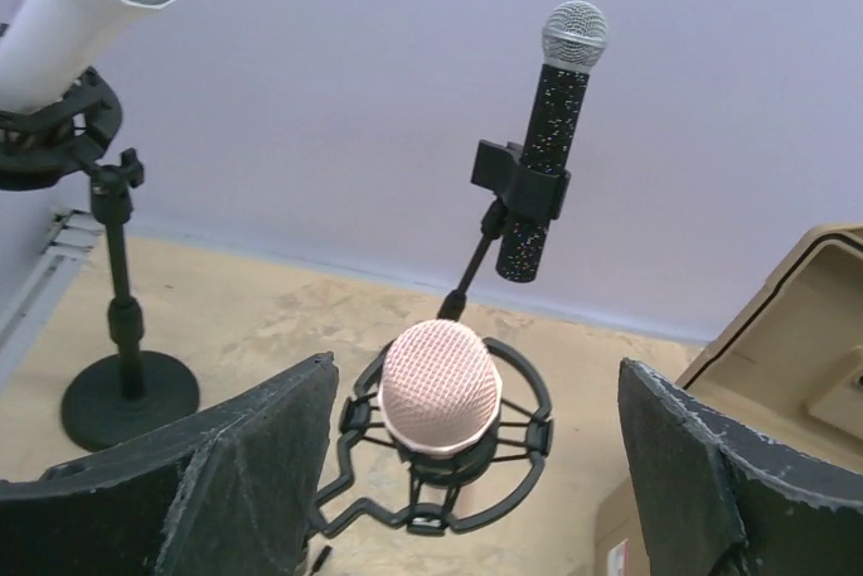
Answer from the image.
Prompt: Suppose each object is pasted where the other one was. Is the white microphone at (441,383) now to the right or left of the black microphone at (575,28)?
Response: Right.

Prompt: Which direction, right or left as seen by the camera, moves the white microphone at (441,383) horizontally farther from the black microphone at (575,28)?
Response: Left.

